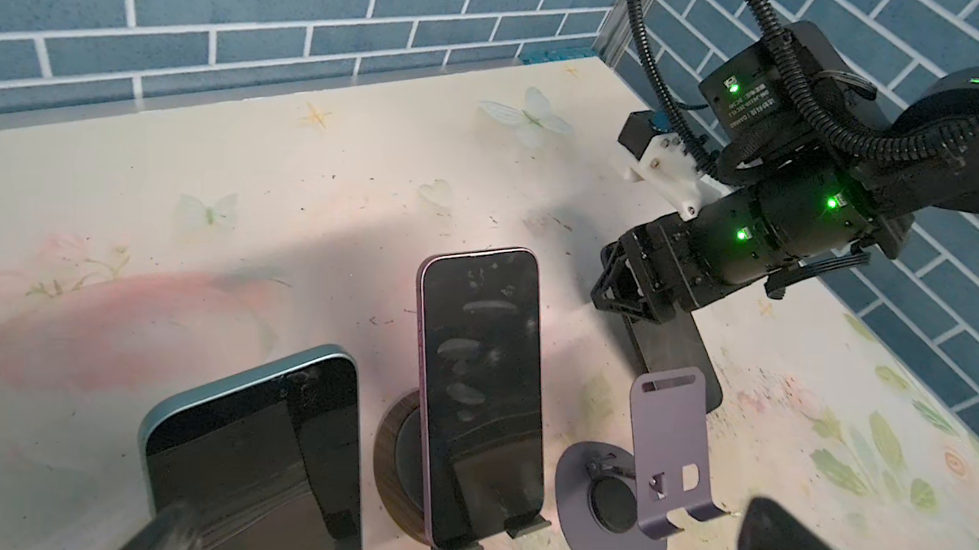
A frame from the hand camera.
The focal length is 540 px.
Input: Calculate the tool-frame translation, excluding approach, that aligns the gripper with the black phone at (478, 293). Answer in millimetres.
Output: Shift 5 mm to the right and 82 mm down.
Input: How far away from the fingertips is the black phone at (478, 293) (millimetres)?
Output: 189 mm away.
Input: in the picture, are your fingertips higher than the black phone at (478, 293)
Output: No.
